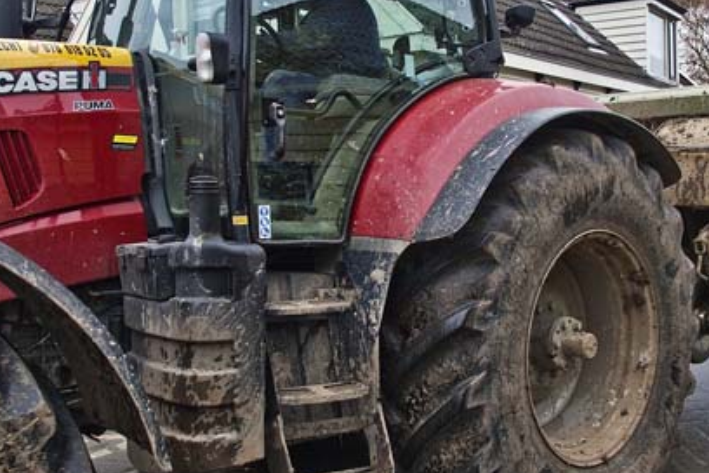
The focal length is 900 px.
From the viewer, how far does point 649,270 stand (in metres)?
3.78

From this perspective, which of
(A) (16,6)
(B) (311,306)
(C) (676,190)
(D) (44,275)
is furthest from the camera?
(C) (676,190)

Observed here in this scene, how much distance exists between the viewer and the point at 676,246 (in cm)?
387

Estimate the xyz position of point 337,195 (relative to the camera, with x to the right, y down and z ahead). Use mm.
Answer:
(-57, -143, 3112)

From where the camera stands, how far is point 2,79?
2.59 meters

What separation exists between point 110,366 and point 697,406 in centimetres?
418

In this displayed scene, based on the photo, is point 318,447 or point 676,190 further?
point 676,190

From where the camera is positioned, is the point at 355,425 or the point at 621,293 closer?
the point at 355,425

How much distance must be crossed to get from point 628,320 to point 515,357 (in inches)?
38.7

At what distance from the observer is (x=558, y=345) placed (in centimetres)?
360

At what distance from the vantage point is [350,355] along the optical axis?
2889mm

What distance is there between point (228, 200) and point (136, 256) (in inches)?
14.3

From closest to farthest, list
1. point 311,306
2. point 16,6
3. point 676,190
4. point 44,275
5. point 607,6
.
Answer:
point 44,275, point 311,306, point 16,6, point 676,190, point 607,6

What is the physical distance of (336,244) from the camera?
308 cm

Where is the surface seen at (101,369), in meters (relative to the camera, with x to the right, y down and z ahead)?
(-0.66, 0.34, 2.35)

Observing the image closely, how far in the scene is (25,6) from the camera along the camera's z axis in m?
3.90

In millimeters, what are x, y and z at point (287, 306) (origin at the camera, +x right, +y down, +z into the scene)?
(-206, 216, 2786)

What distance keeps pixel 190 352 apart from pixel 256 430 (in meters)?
0.31

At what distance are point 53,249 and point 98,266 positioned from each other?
15 centimetres

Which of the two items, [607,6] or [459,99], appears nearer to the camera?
[459,99]

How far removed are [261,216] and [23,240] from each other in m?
0.74

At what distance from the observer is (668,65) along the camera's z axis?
64.1ft

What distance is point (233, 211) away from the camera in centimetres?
284
